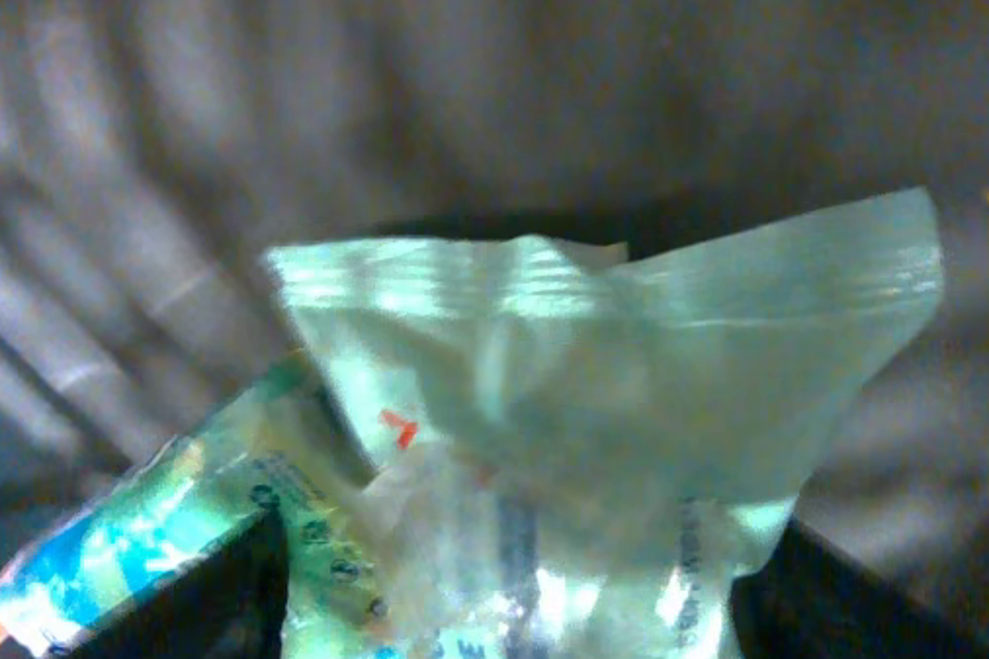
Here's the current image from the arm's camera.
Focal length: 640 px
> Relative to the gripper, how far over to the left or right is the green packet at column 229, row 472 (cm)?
Probably 3.9 cm to the left.
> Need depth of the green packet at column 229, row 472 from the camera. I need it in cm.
The depth is 8.8 cm.
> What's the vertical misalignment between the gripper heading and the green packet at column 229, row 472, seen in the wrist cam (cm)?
Around 1.4 cm up, I think.
